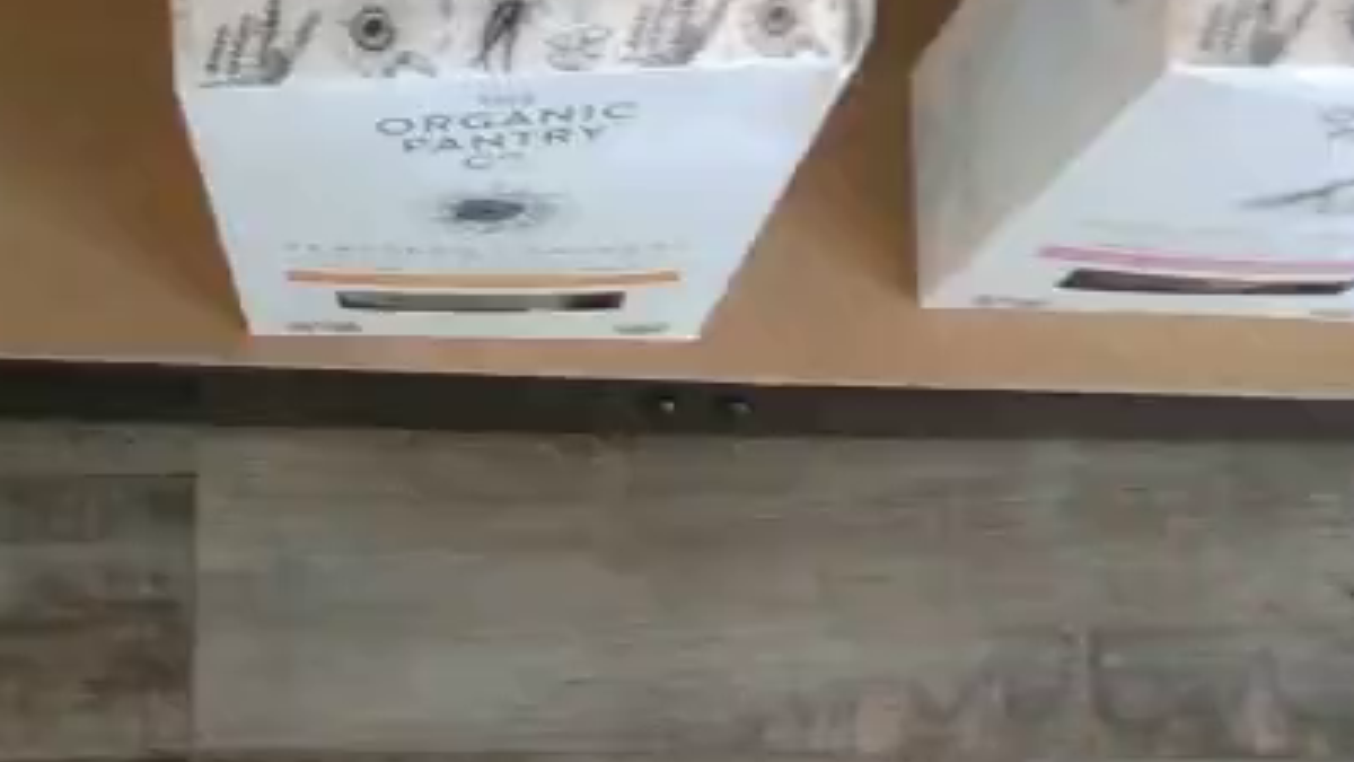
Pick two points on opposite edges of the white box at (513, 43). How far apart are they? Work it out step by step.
True span: about 12.1 cm
Edges: (179, 45), (866, 41)
Span in pixels = sqrt((866 - 179)^2 + (45 - 41)^2) = 687 px
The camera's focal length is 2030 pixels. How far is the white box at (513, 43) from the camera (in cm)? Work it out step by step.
Depth = focal length * true span / span in pixels = 2030 * 12.1 / 687 = 35.8 cm
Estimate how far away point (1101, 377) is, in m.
0.543
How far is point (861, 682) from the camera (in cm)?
59.8
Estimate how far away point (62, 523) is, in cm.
60.5
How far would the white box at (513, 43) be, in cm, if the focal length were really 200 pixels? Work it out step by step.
Depth = focal length * true span / span in pixels = 200 * 12.1 / 687 = 3.5 cm
